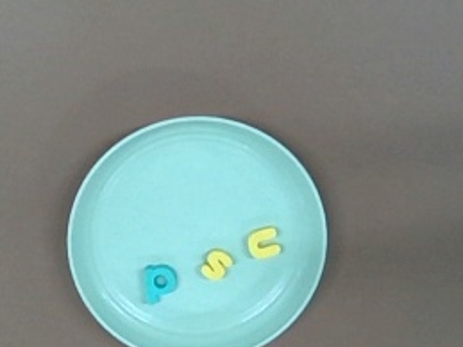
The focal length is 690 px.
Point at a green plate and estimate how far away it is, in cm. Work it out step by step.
Position in the image: (186, 183)
Opposite edges: (67, 240), (328, 240)
Apparent size = 328 - 67 = 261 px
Physical size ≈ 20.0 cm
Distance = focal length · physical size / apparent size = 690 · 20.0 / 261 = 52.9 cm
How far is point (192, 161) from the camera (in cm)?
53.4
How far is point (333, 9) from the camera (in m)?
0.508
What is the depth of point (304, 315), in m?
0.573
